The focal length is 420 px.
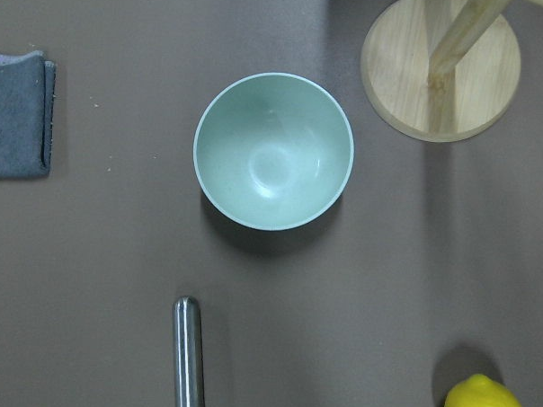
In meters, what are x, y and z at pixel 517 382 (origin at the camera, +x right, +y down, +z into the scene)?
(0.219, 0.160, 0.367)

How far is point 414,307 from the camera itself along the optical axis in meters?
0.38

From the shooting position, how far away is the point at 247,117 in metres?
0.38

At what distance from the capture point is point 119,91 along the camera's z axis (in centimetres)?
42.1

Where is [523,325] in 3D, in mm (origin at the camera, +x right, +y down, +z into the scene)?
(227, 110, 371)

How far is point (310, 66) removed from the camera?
1.347ft

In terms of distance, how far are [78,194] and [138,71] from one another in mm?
137

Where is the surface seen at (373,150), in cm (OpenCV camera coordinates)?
(9.8, -5.1, 39.8)

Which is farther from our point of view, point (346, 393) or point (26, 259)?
point (26, 259)

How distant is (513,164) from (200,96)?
0.31 meters

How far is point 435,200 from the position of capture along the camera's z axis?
0.39 meters

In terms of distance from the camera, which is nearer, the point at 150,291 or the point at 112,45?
the point at 150,291

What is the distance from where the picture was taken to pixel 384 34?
0.40 metres

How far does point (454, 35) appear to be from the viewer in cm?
32.8

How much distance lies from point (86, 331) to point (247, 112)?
25.6 centimetres

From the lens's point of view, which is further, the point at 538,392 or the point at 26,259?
the point at 26,259

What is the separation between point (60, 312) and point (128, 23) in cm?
29.6

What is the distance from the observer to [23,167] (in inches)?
15.99

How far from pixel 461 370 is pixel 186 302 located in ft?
0.84

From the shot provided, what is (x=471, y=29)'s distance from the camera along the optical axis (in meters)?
0.31

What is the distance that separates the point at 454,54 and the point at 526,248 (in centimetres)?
18.8
